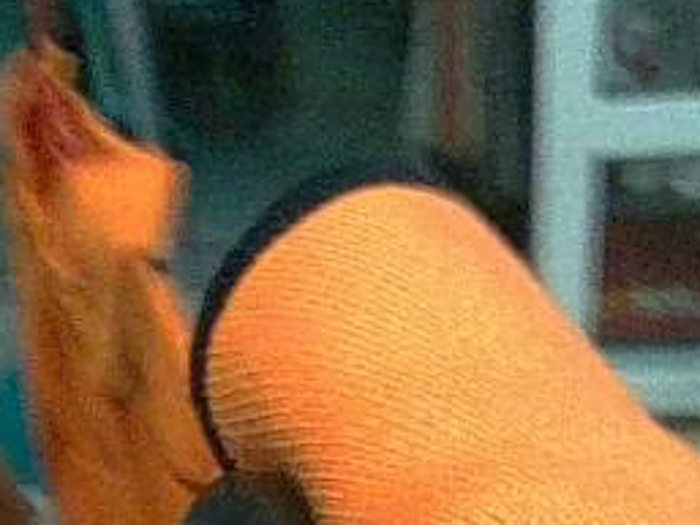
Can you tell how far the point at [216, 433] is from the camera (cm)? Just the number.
10.2

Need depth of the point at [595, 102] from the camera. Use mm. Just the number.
1244

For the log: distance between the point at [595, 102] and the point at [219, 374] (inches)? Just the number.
46.7

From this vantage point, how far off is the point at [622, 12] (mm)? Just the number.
1201

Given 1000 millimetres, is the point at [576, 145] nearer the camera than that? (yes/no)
No

